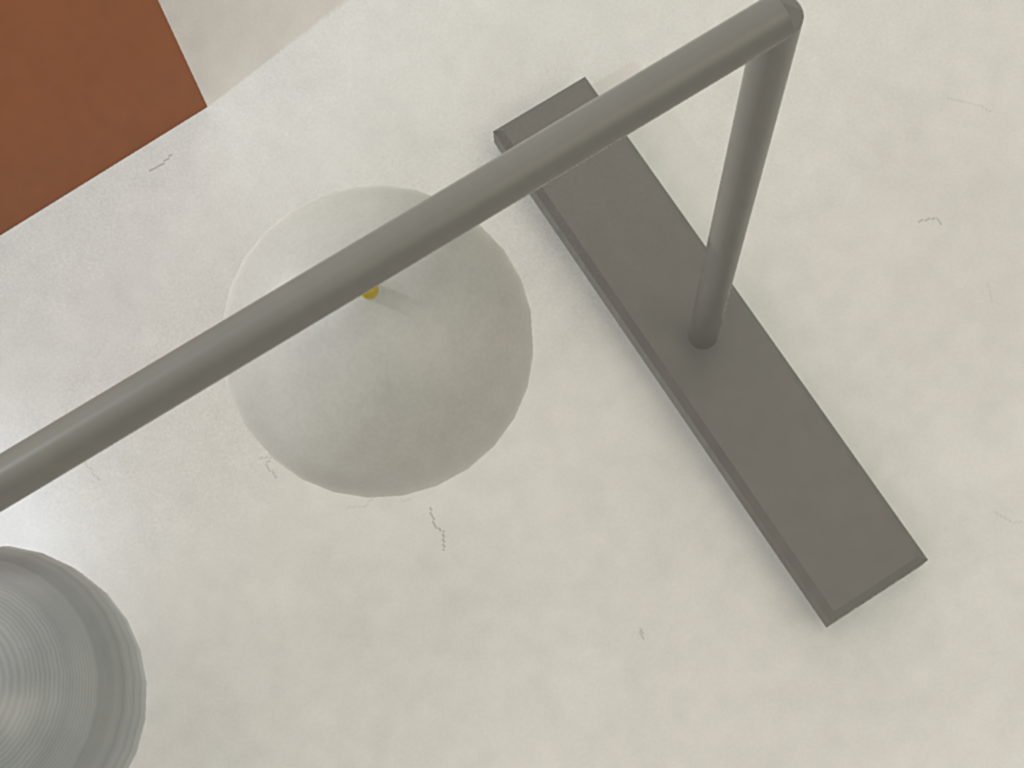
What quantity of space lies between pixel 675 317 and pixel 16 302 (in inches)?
7.10

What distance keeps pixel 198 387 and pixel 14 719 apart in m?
0.108

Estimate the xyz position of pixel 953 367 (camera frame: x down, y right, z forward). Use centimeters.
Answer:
(-0.4, 11.8, 47.2)

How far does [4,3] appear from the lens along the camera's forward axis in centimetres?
40.3

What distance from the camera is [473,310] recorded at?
30.1 cm

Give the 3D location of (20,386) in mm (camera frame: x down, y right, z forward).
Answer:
(1, -133, 479)

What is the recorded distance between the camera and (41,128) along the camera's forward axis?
1.499ft

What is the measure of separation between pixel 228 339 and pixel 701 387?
206mm

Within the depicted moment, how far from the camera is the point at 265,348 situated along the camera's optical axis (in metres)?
0.280

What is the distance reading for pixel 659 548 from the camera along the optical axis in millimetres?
461

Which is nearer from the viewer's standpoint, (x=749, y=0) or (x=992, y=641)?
(x=992, y=641)

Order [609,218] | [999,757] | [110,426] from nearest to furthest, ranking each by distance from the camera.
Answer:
1. [110,426]
2. [999,757]
3. [609,218]

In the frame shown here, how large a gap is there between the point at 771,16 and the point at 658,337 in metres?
0.181

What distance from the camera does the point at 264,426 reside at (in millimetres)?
307

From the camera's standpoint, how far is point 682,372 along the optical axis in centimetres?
46.1

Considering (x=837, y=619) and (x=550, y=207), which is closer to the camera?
(x=837, y=619)

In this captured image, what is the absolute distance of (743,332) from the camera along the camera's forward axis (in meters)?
0.464

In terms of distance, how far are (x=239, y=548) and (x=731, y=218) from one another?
169mm

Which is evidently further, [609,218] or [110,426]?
[609,218]

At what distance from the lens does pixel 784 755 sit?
1.462ft

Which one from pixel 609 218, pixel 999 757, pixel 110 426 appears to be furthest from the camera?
pixel 609 218

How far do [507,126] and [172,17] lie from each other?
10.5 cm

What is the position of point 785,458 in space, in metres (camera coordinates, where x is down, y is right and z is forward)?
(0.019, 0.070, 0.454)
